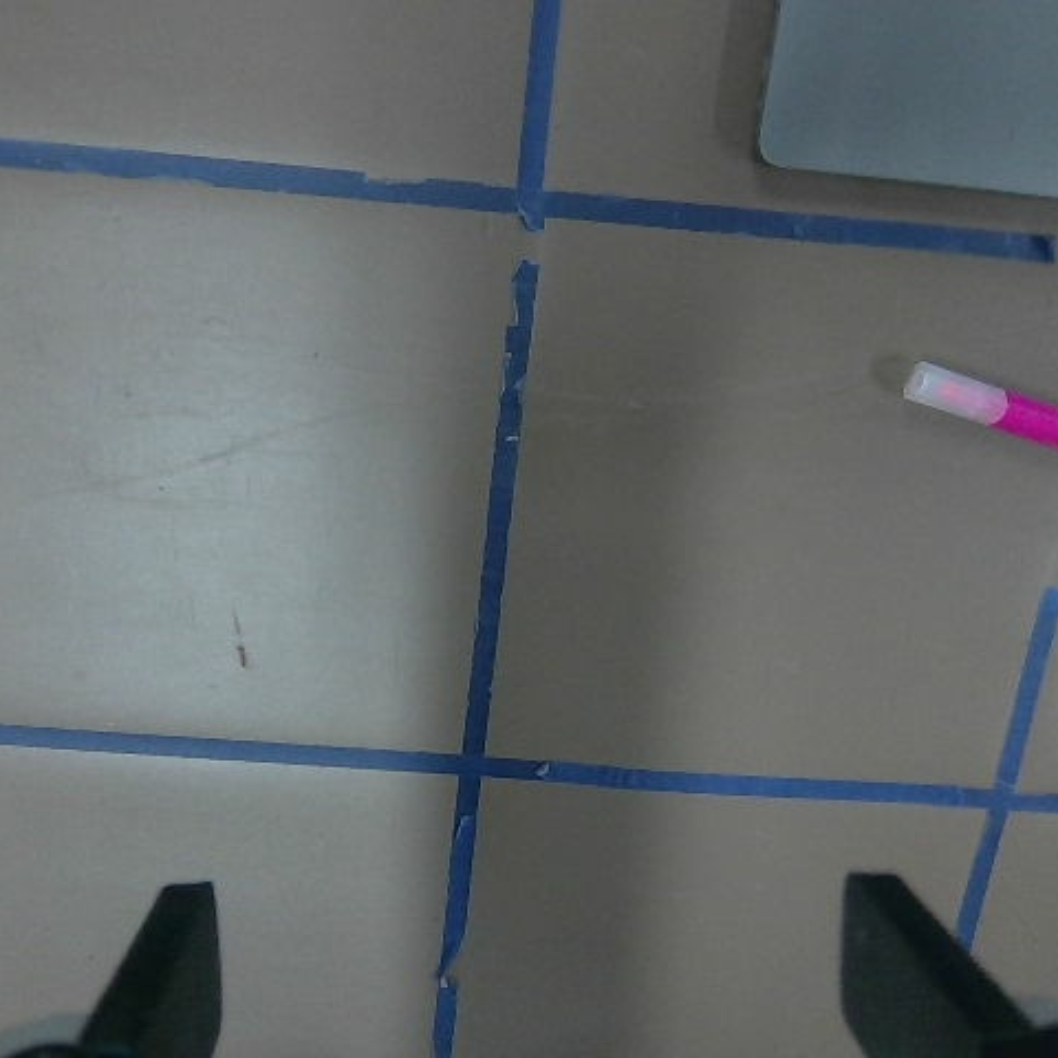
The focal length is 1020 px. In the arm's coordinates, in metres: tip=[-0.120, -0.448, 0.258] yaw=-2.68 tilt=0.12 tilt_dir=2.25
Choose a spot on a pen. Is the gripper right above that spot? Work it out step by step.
Pen: at (1021, 411)
Spot straight below the gripper: (459, 520)
Gap right in the image ≈ 0.225 m
Gap up in the image ≈ 0.040 m
Image right, in the arm's axes = (cos(yaw), sin(yaw)) = (cos(-2.68), sin(-2.68)) = (-0.895, -0.445)
Image up, in the arm's axes = (-sin(yaw), cos(yaw)) = (0.445, -0.895)
Move = gap right × image right + gap up × image up = 0.225 × (-0.895, -0.445) + 0.040 × (0.445, -0.895) = (-0.184, -0.136) m
New position = tip + move = (-0.120, -0.448) + (-0.184, -0.136) = (-0.304, -0.584) m
Distance to move = √((-0.184)² + (-0.136)²) = 0.229 m
Lined up (within 0.02 m)? 0.229 ≥ 0.02, so no
